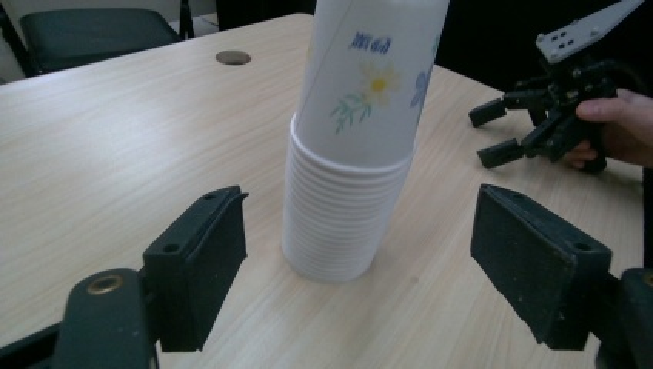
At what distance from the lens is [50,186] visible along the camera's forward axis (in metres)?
0.27

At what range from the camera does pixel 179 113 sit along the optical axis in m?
0.36

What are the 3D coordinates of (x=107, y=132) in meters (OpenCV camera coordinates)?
(-0.212, -0.050, 0.321)

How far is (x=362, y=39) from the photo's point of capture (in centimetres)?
12.8

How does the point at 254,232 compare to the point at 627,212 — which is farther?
the point at 627,212

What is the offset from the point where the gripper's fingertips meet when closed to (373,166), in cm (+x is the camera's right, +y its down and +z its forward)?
(1.3, -1.6, 5.1)

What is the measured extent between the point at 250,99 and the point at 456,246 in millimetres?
281

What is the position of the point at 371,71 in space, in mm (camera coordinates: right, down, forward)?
(18, -46, 134)

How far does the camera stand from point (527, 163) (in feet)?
1.25

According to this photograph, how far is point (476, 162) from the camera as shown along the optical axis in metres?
0.37

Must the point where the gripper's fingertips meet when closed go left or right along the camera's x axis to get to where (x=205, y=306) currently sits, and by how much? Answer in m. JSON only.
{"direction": "left", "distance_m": 0.036}

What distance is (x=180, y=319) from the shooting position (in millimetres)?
68

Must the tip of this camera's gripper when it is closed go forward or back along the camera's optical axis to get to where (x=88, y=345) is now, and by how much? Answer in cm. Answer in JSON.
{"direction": "back", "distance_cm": 6.5}

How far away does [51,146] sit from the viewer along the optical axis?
0.30 metres

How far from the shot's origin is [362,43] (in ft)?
0.42

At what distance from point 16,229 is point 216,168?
0.480 ft

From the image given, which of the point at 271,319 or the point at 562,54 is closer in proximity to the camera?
the point at 271,319

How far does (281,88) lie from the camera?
42.9 centimetres

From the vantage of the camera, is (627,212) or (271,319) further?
(627,212)

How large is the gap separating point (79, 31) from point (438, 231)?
45.94 inches

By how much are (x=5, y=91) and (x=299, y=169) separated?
14.67 inches

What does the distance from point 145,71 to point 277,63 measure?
17.2 cm

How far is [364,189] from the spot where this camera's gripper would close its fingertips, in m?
0.06

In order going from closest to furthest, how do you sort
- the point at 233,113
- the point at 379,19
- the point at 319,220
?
1. the point at 379,19
2. the point at 319,220
3. the point at 233,113

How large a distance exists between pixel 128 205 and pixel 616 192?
0.48 meters

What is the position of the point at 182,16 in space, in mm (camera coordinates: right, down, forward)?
(-441, -516, 1013)

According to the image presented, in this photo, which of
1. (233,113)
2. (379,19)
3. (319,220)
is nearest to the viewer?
(379,19)
